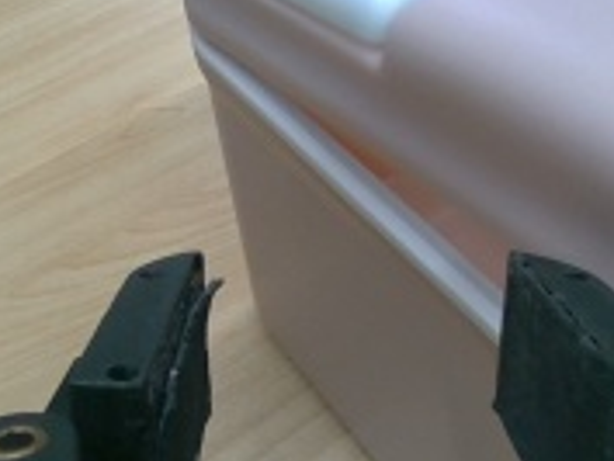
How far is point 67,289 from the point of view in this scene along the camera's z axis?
29.0 centimetres

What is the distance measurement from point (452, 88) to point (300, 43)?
0.156 feet

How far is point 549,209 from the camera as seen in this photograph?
100mm

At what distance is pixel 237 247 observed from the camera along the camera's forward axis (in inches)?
11.81

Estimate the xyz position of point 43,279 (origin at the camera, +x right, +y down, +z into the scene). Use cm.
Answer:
(-10.4, 1.9, 29.3)

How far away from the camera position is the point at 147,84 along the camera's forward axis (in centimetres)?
36.4

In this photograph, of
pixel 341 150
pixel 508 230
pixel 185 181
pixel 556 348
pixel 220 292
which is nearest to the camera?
pixel 556 348

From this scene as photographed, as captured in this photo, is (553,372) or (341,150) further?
(341,150)

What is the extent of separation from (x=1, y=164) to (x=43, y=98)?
4.4 centimetres

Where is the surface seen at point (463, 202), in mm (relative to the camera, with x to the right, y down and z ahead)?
(25, -4, 121)

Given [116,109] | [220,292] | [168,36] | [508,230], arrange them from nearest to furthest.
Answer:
[508,230] → [220,292] → [116,109] → [168,36]

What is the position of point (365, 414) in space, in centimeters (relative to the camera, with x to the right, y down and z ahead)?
(1.7, 5.5, 22.4)

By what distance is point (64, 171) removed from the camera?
0.329 m

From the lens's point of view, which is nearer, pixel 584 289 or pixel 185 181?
pixel 584 289

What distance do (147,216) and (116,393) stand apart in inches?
9.72

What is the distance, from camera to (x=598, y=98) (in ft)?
0.344

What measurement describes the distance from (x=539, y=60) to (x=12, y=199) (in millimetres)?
266

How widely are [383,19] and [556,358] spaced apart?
0.061 meters

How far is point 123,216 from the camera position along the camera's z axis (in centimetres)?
31.2

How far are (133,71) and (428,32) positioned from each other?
281 millimetres

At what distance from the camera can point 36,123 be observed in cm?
35.0

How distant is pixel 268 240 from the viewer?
0.719ft

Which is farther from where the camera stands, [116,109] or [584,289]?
[116,109]
